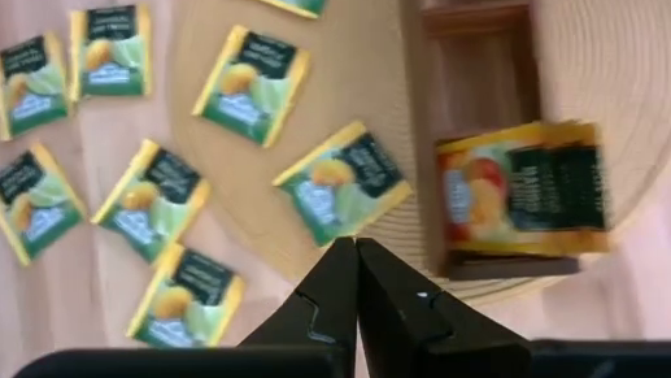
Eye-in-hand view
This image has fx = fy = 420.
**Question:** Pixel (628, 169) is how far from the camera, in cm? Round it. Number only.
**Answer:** 28

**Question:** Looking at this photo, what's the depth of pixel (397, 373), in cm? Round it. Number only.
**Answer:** 8

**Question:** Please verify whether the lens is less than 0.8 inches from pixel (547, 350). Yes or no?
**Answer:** No.

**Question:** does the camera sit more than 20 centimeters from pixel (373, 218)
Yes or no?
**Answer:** Yes.

